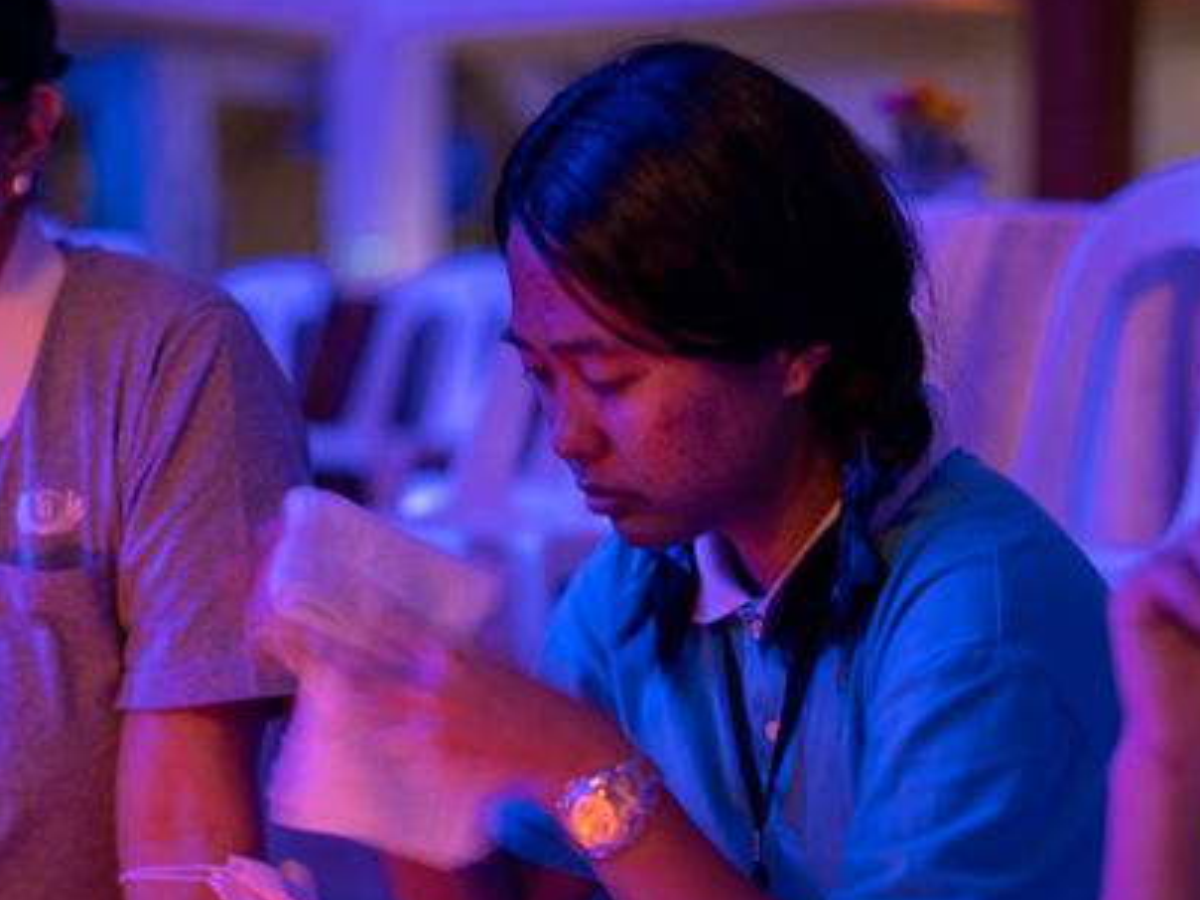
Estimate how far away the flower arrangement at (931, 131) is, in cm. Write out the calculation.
Edges: (915, 79), (946, 196)
True size: about 29.5 cm
Size in pixels = sqrt((946 - 915)^2 + (196 - 79)^2) = 121 px
Focal length: about 1970 px
Depth = focal length * true size / size in pixels = 1970 * 29.5 / 121 = 480.3 cm
